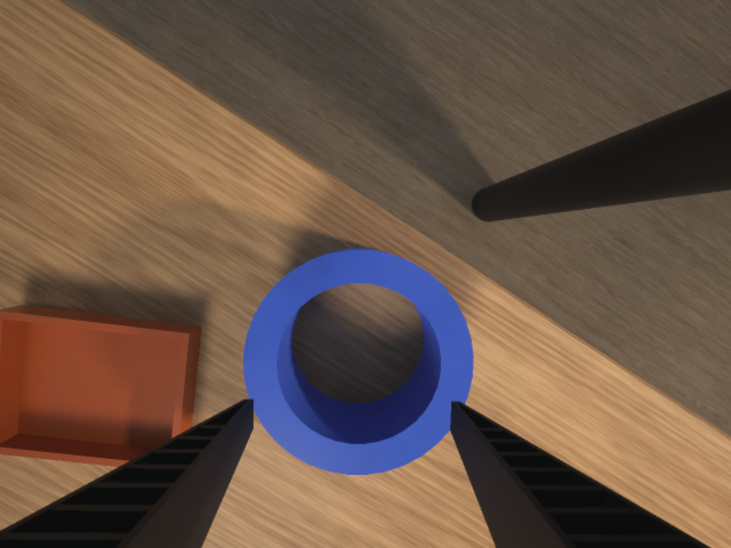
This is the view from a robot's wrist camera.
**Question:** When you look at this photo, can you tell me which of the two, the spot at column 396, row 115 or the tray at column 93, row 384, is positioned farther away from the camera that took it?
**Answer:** The spot at column 396, row 115

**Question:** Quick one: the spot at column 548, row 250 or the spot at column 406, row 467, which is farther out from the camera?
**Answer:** The spot at column 548, row 250

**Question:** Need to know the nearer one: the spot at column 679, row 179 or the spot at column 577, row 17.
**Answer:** The spot at column 679, row 179

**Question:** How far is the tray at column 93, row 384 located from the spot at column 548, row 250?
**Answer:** 1.066 m

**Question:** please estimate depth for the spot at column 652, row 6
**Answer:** 1.029 m

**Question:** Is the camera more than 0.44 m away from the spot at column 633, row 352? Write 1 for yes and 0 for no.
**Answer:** 1

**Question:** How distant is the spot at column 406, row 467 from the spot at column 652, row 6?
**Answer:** 1.319 m

